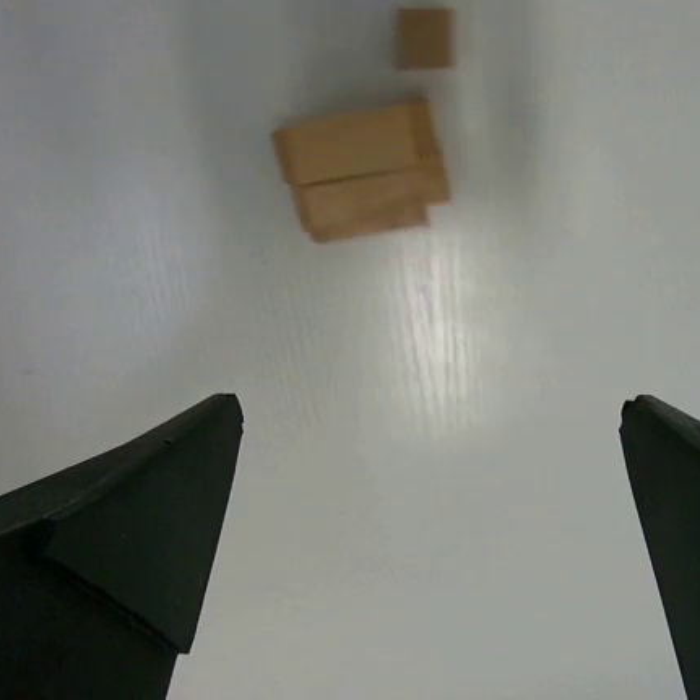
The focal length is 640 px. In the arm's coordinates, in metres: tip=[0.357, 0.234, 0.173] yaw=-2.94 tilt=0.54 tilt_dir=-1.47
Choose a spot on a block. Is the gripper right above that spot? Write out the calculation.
Block: at (421, 33)
Going straight down, the gripper lands at: (410, 242)
Offset right in the image ≈ 0.006 m
Offset up in the image ≈ 0.098 m
Image right, in the arm's axes = (cos(yaw), sin(yaw)) = (cos(-2.94), sin(-2.94)) = (-0.980, -0.200)
Image up, in the arm's axes = (-sin(yaw), cos(yaw)) = (0.200, -0.980)
Move = offset right × image right + offset up × image up = 0.006 × (-0.980, -0.200) + 0.098 × (0.200, -0.980) = (0.014, -0.097) m
Goal = tip + move = (0.357, 0.234) + (0.014, -0.097) = (0.371, 0.137) m
Length of the move = √(0.014² + (-0.097)²) = 0.098 m
Lined up (within 0.02 m)? 0.098 ≥ 0.02, so no
